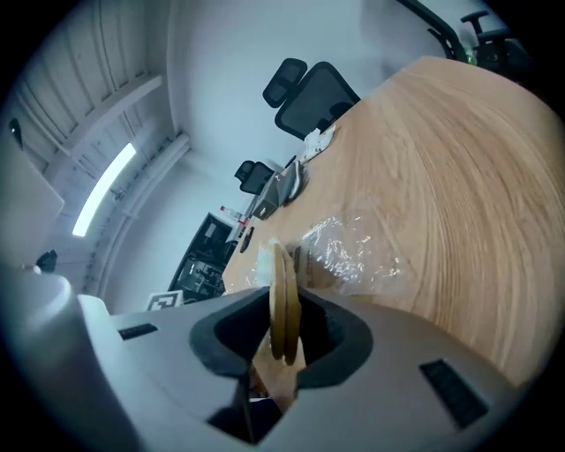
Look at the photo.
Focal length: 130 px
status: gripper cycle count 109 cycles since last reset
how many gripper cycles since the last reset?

It's been 109 cycles since the last reset.

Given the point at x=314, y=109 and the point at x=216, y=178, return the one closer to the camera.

The point at x=314, y=109

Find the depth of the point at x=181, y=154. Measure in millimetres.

2044 millimetres

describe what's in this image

A tilted wide-angle view past a gripper holding a flat tan item over a wood-grain table, with clear plastic, other items and black mesh office chairs beyond.

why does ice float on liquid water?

Ice is less dense than liquid water because its molecules are spaced further apart when frozen.

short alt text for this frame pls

Gripper holding a tan item over a wooden table

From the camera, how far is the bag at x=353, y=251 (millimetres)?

147 millimetres

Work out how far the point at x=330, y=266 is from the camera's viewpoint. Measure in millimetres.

166 millimetres

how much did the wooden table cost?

Can't tell from a photo

